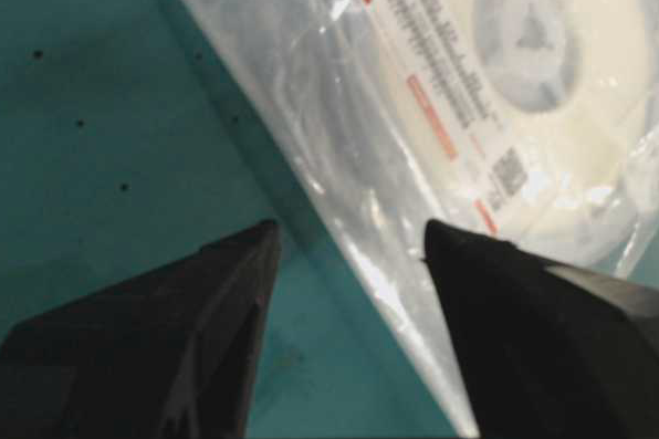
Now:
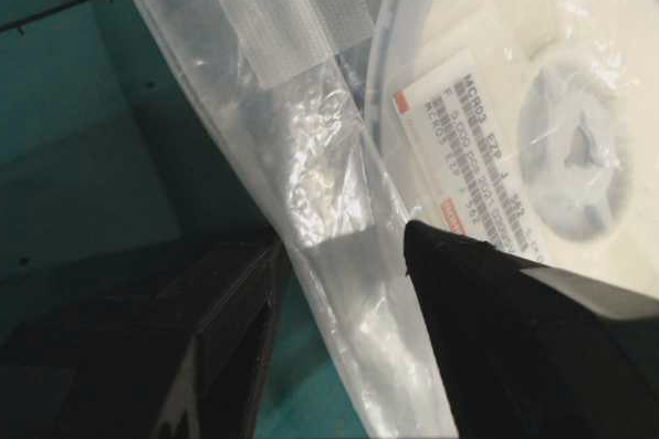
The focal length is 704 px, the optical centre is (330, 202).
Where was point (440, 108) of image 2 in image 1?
[400, 0]
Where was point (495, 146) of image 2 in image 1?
[452, 32]
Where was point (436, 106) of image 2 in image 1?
out of view
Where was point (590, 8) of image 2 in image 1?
out of view
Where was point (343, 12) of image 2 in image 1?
out of view
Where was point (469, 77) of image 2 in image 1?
out of view
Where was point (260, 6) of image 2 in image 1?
out of view
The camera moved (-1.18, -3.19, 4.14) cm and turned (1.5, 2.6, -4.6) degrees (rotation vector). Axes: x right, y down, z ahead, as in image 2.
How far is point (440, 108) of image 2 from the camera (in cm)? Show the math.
Match in image 1: (400, 0)
Lens distortion: small
Corrected for the turn = (400, 0) rotated by (-1.5, -2.6, 4.6) degrees = (383, 25)
Shift in y = 25 - 108 = -83 px
Pixels from centre = 25 - 202 = -177 px
Depth = (focal length * move down - pixels from centre * move ahead) / shift = (704 * (-3.19) - (-177) * 4.14) / (-83) = (-2245.76 - (-732.78)) / (-83) = -1512.98 / (-83) = 18.2 cm
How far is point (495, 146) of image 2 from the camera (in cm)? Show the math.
Match in image 1: (452, 32)
Lens distortion: small
Corrected for the turn = (452, 32) rotated by (-1.5, -2.6, 4.6) degrees = (431, 61)
Shift in y = 61 - 146 = -85 px
Pixels from centre = 61 - 202 = -141 px
Depth = (focal length * move down - pixels from centre * move ahead) / shift = (704 * (-3.19) - (-141) * 4.14) / (-85) = (-2245.76 - (-583.74)) / (-85) = -1662.02 / (-85) = 19.6 cm
